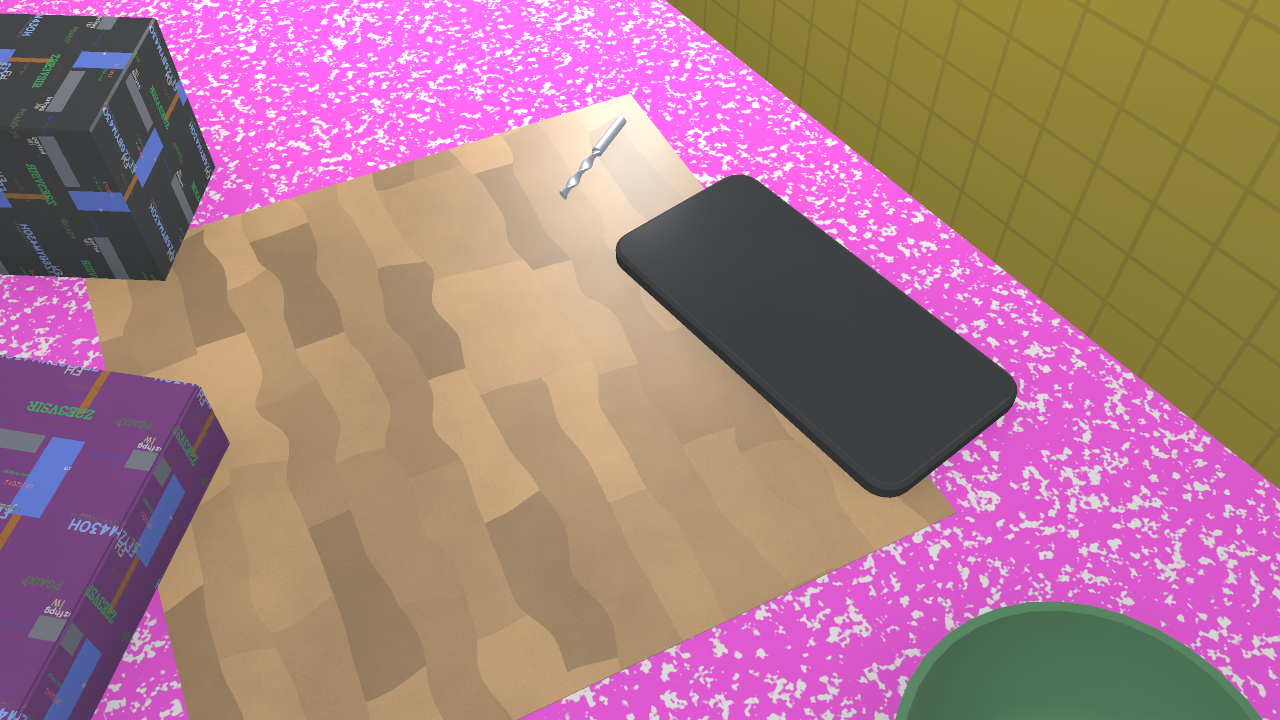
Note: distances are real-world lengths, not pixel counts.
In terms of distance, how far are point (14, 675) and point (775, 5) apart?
85.6 cm

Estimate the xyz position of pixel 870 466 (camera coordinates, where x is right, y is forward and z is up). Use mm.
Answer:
(80, 377, -37)

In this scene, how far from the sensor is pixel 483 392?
0.41 m

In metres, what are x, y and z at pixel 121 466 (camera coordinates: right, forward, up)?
(-0.165, 0.346, -0.034)

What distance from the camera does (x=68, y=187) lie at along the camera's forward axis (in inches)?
15.91

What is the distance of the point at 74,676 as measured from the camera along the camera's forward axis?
0.32 metres

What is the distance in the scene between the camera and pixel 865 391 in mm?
398

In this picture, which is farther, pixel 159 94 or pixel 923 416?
pixel 159 94

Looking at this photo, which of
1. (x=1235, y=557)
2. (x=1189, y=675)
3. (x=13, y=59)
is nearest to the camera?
(x=1189, y=675)

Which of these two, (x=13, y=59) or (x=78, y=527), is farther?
(x=13, y=59)

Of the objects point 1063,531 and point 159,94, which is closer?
point 1063,531

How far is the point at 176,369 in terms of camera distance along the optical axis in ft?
1.36

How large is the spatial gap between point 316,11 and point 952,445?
39.3cm

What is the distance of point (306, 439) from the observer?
394 millimetres

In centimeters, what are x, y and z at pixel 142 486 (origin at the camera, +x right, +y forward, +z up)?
(-15.7, 34.2, -4.0)

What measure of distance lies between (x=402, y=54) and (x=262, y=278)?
0.16 meters

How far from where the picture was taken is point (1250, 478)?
15.14 inches

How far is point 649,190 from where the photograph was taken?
0.48 metres

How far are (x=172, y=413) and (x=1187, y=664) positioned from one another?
12.73 inches

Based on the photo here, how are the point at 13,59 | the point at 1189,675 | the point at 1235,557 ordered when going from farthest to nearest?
1. the point at 13,59
2. the point at 1235,557
3. the point at 1189,675

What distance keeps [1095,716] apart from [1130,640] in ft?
0.09

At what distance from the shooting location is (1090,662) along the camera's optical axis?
1.070ft

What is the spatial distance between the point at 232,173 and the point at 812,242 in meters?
0.26
